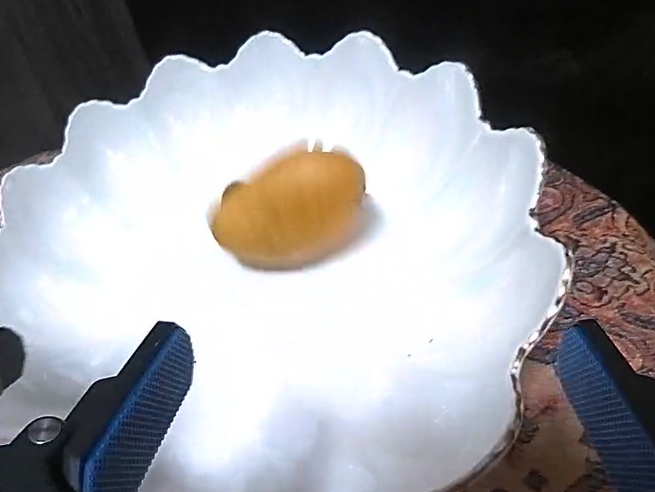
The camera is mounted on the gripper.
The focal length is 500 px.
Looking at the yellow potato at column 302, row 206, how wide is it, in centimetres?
5
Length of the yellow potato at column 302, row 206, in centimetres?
8
